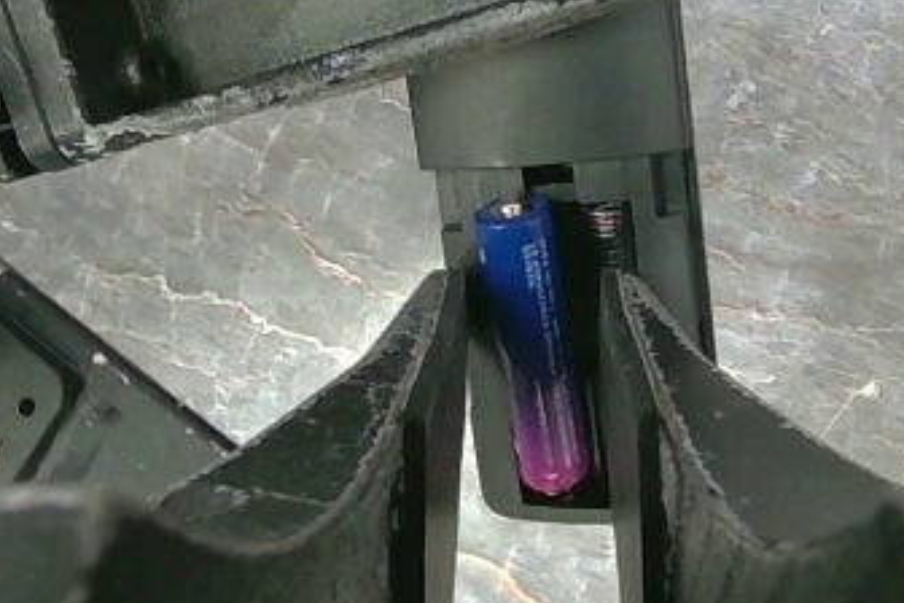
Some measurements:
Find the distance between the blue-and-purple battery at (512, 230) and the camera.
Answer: About 14.1 centimeters.
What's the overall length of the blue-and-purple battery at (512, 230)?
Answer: Roughly 4.3 centimeters at its longest.
